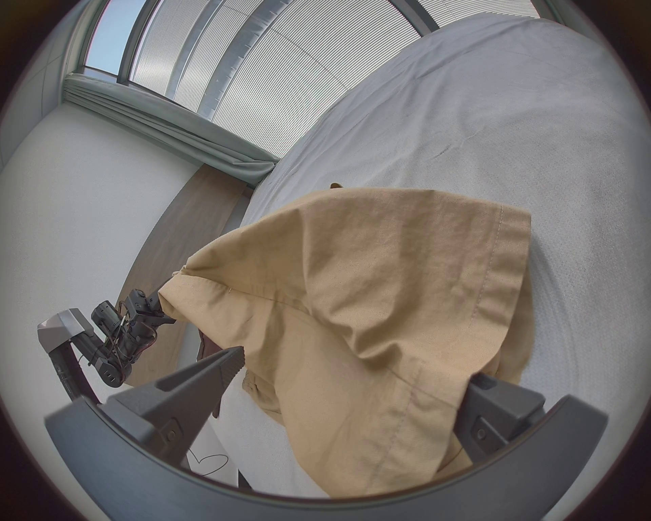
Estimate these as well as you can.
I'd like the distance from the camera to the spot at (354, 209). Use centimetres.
Approx. 11.0 centimetres.
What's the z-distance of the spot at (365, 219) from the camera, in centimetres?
Approx. 10.8 centimetres.
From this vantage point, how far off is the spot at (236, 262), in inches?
Approx. 6.8 inches.
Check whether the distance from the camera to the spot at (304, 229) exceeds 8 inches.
No.
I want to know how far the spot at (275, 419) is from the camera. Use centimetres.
Approx. 17.9 centimetres.
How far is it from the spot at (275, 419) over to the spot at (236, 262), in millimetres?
Approx. 210 millimetres.
